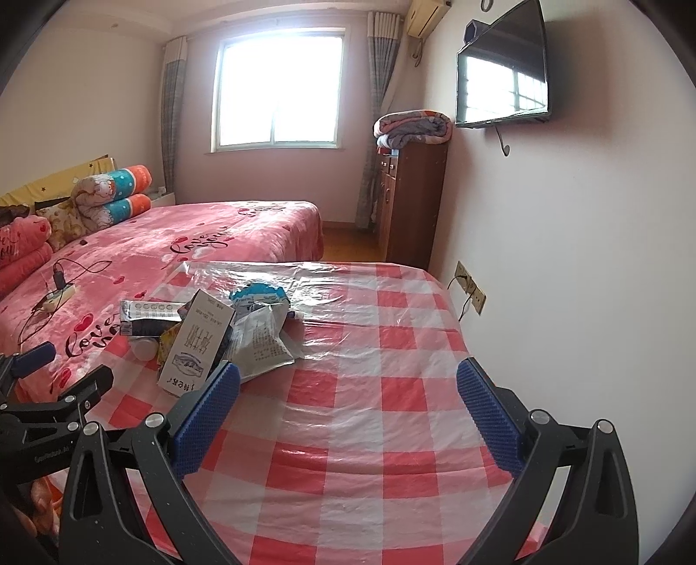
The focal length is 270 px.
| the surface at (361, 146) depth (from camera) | 239.1 cm |
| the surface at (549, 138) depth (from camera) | 52.9 cm |
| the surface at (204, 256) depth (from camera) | 84.8 cm |
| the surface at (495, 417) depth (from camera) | 7.2 cm |
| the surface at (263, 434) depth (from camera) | 24.9 cm |
